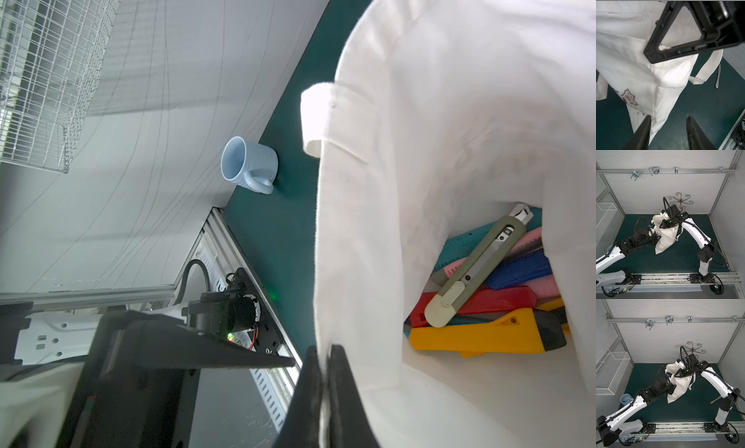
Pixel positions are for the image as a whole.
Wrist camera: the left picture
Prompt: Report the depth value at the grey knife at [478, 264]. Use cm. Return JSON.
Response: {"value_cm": 28.1}

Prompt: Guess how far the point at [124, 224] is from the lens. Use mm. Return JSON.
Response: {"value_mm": 618}

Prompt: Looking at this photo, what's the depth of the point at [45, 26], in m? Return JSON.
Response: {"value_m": 0.379}

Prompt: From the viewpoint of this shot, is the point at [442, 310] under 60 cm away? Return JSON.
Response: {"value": true}

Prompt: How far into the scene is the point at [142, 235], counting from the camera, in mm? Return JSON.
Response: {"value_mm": 662}

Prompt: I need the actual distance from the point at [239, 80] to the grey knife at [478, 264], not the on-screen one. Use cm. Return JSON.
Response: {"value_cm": 54.5}

